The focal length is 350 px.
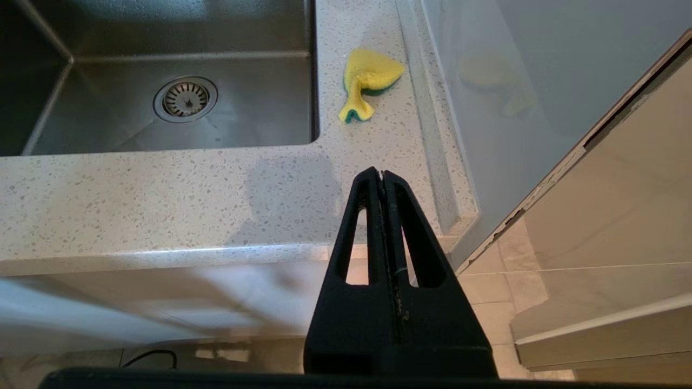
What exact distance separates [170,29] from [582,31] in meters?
0.703

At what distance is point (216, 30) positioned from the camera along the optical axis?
0.657 metres

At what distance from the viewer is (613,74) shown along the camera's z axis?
0.134m

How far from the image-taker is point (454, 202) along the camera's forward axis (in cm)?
27.3

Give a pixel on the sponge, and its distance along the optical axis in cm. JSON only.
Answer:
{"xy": [367, 81], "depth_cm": 34.8}

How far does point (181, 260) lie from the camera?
11.86 inches

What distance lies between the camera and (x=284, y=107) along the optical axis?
638mm

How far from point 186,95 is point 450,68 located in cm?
53.1

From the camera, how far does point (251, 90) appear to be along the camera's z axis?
65.9cm

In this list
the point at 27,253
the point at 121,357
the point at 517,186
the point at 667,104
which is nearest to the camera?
the point at 667,104

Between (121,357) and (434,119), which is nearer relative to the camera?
(434,119)

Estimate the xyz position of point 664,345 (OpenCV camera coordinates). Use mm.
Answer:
(530, 255, 578)

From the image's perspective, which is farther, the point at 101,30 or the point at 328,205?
the point at 101,30

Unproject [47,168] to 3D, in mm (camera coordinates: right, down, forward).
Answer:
(-285, -24, 325)

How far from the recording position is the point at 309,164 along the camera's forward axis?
32.3 cm

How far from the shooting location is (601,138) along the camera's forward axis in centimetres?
15.0

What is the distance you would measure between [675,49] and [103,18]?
0.794 meters

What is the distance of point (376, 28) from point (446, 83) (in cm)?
15.4
